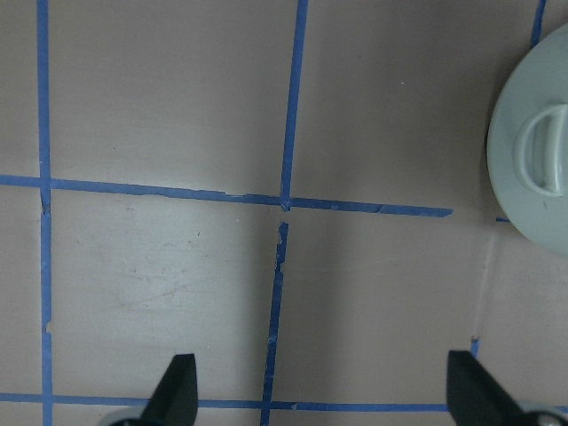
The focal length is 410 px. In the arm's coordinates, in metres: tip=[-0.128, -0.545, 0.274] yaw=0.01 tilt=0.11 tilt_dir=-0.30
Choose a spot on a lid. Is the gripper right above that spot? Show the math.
Lid: at (527, 139)
Spot straight below the gripper: (273, 231)
Error right in the picture ~ 0.203 m
Error up in the picture ~ 0.089 m
Picture right, in the arm's axes = (cos(yaw), sin(yaw)) = (cos(0.01), sin(0.01)) = (1.000, 0.010)
Picture up, in the arm's axes = (-sin(yaw), cos(yaw)) = (-0.010, 1.000)
Move = error right * picture right + error up * picture up = 0.203 * (1.000, 0.010) + 0.089 * (-0.010, 1.000) = (0.202, 0.091) m
Target = tip + move = (-0.128, -0.545) + (0.202, 0.091) = (0.074, -0.454) m
Distance to move = sqrt(0.202**2 + 0.091**2) = 0.222 m
Lined up (within 0.02 m)? 0.222 >= 0.02, so no
